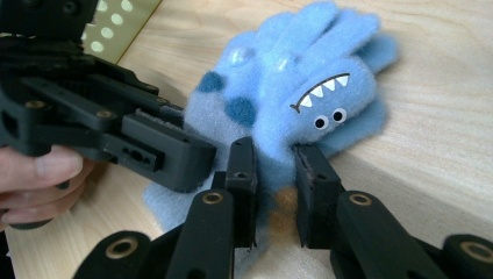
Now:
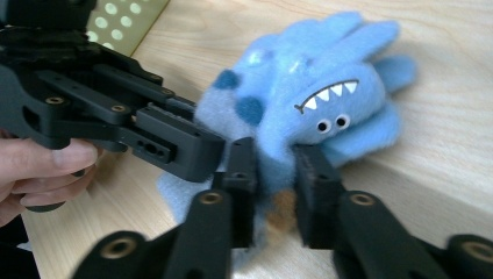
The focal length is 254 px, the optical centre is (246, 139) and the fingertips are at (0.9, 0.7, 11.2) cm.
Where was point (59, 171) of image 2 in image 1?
[42, 182]
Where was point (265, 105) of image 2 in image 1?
[256, 104]
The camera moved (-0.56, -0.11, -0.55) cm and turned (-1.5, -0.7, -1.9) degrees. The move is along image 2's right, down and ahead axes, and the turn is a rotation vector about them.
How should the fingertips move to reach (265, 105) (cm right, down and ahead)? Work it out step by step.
Same point in image 1: (256, 104)
Lens distortion: small
Corrected for the turn = (256, 104) rotated by (1.5, 0.7, 1.9) degrees = (260, 98)
Parallax in y = 98 - 105 = -7 px, too small to triangulate
Estimated depth ≈ 10.9 cm
Right of the camera = (x - centre x) × depth / focal length = (265 - 246) × 10.9 / 254 = 0.8 cm
Down from the camera = (y - centre y) × depth / focal length = (105 - 139) × 10.9 / 254 = -1.5 cm
Offset = (right, down, depth) - fingertips = (0.8, -1.5, 10.9) - (0.9, 0.7, 11.2) = (-0.1, -2.2, -0.3) cm
Would the fingertips close on that exact spot? no
